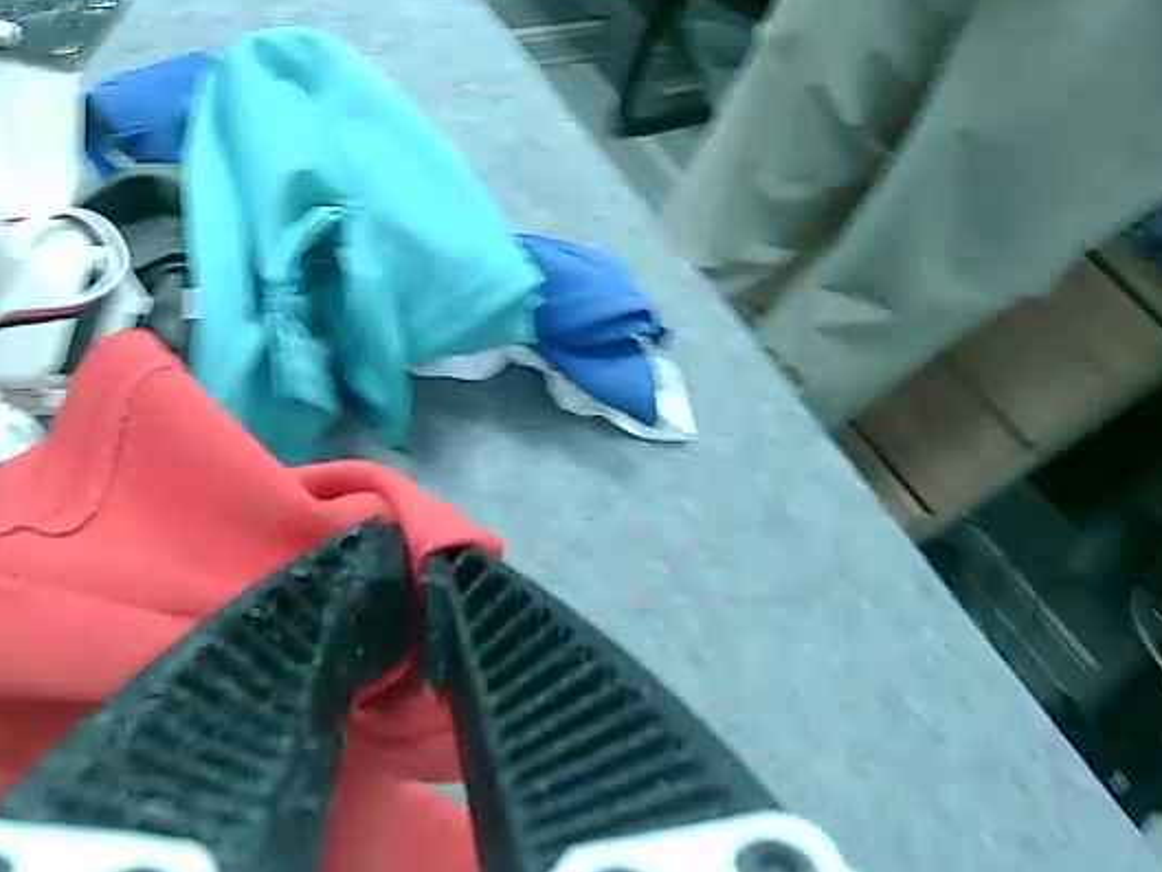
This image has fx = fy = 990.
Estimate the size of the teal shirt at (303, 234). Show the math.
Physical span ≈ 15.9 cm
Edge pixels: (196, 100), (409, 368)
Span in the image = √((409 − 196)² + (368 − 100)²) = 342 px
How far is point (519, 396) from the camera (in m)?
0.513
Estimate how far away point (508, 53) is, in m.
0.675
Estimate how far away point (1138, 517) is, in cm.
130.1
